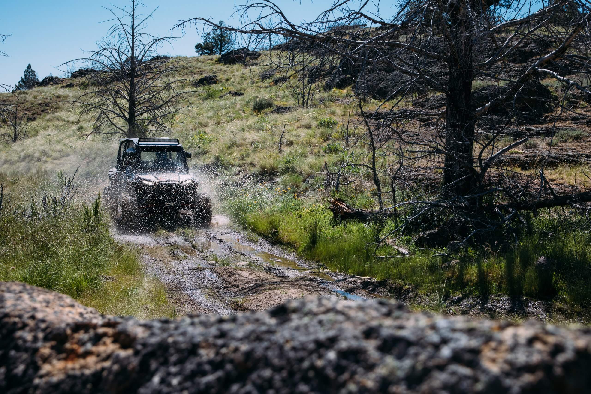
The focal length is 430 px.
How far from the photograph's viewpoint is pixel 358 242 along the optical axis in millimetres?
7988

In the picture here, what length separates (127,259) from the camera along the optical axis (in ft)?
22.9

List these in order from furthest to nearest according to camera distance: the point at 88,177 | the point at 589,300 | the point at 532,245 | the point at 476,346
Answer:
the point at 88,177, the point at 532,245, the point at 589,300, the point at 476,346

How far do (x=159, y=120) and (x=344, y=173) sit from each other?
15.4 m

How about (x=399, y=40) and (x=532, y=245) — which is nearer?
(x=532, y=245)

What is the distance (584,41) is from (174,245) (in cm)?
806

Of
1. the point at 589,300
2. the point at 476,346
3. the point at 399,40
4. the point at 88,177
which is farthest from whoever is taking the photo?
the point at 88,177

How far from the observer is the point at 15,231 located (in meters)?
6.23

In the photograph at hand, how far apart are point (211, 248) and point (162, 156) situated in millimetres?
3682

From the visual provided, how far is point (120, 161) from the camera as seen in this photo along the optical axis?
1125 centimetres

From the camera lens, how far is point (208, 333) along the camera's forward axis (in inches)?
41.8

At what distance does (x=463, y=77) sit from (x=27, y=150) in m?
27.7

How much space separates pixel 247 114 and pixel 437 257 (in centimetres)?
2490

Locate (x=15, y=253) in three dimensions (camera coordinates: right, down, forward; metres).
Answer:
(-3.78, 0.76, 5.77)

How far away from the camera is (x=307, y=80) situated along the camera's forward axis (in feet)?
28.9

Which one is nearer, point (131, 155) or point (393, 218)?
point (393, 218)

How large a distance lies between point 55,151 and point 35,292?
28007 mm

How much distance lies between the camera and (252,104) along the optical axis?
3238 cm

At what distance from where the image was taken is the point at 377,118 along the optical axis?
39.3 feet

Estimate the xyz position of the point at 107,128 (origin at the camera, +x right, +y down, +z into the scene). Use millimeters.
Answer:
(-11315, -4115, 25766)

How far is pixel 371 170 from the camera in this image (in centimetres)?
1397

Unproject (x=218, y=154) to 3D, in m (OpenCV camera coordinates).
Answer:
(-3.69, -2.03, 20.58)
